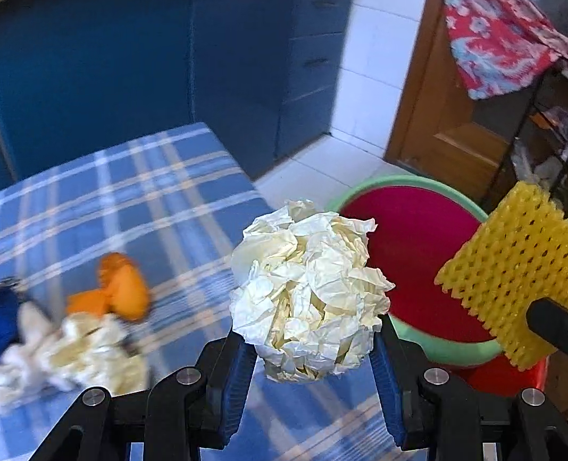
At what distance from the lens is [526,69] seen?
66.7 centimetres

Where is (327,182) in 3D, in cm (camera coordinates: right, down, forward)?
(16.6, -18.6, 125.1)

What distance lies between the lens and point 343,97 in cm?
134.8

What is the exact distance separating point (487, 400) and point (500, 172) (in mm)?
1261

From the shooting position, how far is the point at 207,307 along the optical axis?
0.232 metres

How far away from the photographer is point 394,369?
0.079m

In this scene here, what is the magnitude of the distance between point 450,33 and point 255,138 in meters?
0.761

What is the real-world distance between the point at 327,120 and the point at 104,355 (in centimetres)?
140.8

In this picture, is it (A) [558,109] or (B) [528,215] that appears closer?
(B) [528,215]

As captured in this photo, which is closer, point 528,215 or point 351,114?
point 528,215

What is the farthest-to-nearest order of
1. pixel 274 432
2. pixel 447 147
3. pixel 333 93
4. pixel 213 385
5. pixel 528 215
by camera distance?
pixel 333 93, pixel 447 147, pixel 274 432, pixel 528 215, pixel 213 385

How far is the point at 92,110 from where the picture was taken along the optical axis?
55.2 cm

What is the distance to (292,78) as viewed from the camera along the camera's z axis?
105.5 centimetres

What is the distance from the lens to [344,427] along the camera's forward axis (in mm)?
175

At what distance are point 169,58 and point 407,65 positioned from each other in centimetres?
90.5

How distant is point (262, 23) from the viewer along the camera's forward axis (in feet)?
2.601

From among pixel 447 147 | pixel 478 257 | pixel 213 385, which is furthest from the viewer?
pixel 447 147

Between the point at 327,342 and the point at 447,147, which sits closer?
the point at 327,342

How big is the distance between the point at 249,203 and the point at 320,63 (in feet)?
3.384

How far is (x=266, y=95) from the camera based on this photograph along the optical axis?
992 mm

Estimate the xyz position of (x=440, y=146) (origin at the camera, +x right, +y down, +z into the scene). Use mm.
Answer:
(630, -344, 1198)

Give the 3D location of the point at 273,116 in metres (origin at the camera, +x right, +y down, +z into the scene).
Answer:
(-0.041, -0.392, 1.085)

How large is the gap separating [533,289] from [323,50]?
1.204 metres
